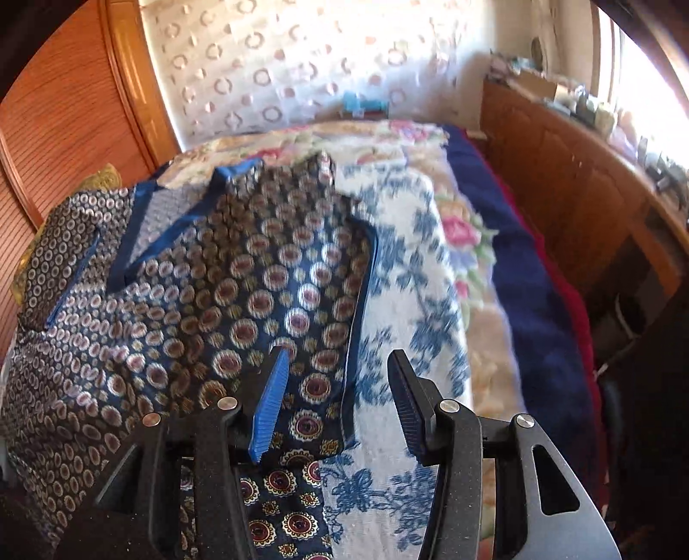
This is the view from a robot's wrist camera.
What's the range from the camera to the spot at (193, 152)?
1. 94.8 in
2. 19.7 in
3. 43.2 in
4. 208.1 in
3
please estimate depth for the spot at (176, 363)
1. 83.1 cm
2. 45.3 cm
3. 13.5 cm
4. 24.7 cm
3
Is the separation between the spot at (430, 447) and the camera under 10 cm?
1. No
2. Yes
2
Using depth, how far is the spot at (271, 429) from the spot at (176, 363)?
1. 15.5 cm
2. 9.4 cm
2
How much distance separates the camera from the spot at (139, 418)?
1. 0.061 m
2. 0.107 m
2
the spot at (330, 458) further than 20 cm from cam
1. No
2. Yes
1
